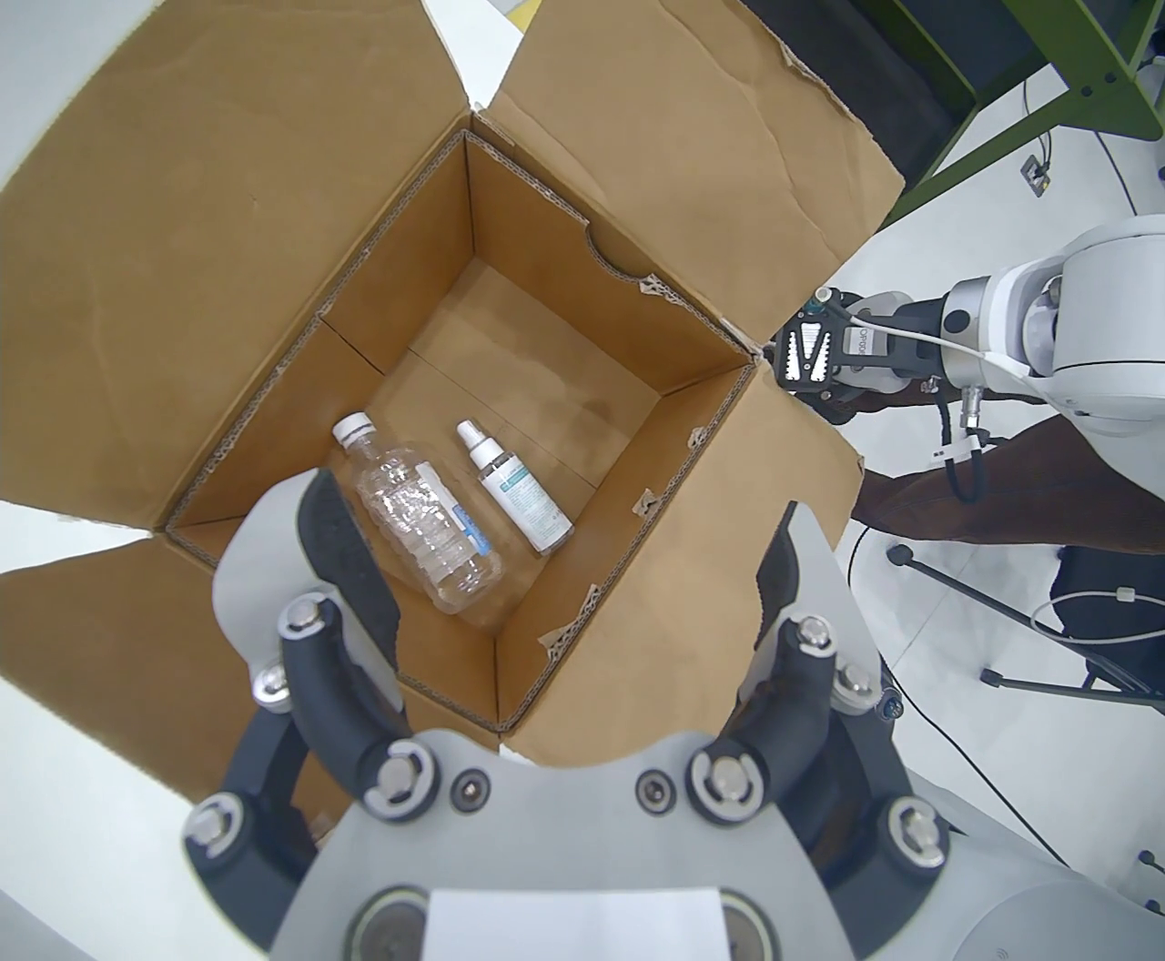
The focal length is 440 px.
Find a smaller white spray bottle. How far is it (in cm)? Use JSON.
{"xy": [518, 501], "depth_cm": 38.5}
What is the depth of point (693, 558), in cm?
26.7
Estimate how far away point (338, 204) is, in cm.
21.3
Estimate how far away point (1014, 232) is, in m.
1.316
